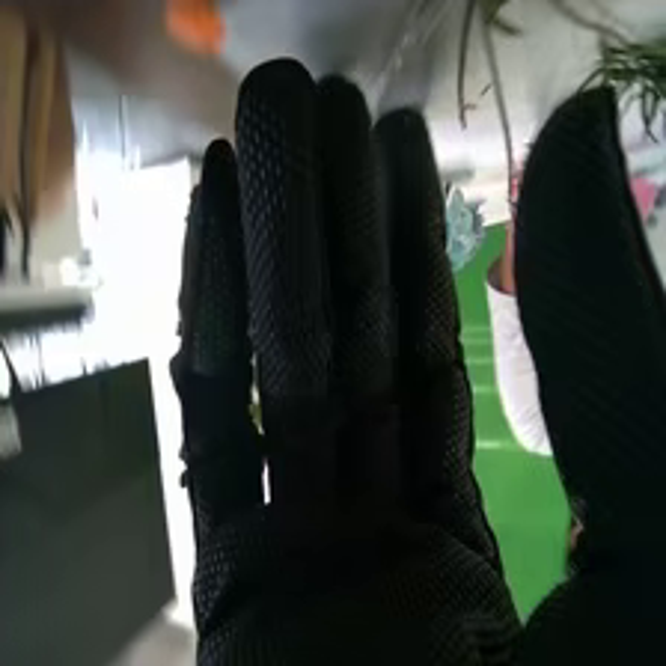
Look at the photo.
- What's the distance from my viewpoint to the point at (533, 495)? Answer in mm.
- I'd estimate 1358 millimetres.
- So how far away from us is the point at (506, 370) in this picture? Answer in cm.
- I'd say 80.2 centimetres.
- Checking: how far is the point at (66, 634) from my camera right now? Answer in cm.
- Close to 65.1 centimetres.
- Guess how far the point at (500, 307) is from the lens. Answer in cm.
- Looks like 77.0 centimetres.
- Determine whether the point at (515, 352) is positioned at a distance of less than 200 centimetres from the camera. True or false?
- true
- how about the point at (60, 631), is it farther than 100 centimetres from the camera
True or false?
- false
